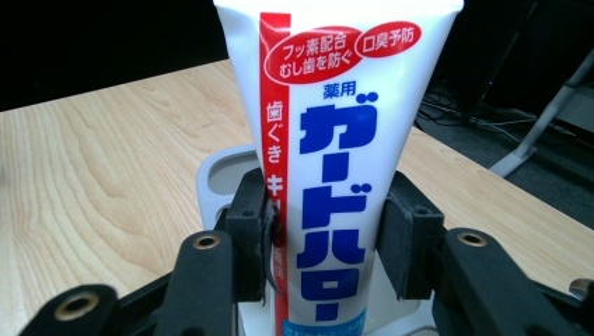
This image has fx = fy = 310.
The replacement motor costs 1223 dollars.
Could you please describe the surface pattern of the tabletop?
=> The tabletop has a light brown wood-grain pattern.
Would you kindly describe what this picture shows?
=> A black robotic gripper holds a white toothpaste tube with red and blue Japanese text above a light wooden table, with a pale grey plastic object behind it.
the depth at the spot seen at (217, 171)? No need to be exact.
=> About 16 cm
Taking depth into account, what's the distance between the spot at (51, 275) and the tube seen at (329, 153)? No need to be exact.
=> About 26 cm
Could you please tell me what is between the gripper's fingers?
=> A tube of toothpaste
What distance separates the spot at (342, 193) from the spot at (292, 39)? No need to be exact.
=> About 4 cm
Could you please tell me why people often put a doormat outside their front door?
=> People use a doormat to wipe dirt and water off their shoes before going inside.
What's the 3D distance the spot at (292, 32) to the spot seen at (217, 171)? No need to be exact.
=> About 11 cm
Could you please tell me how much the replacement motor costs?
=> The replacement motor costs 1223 dollars.
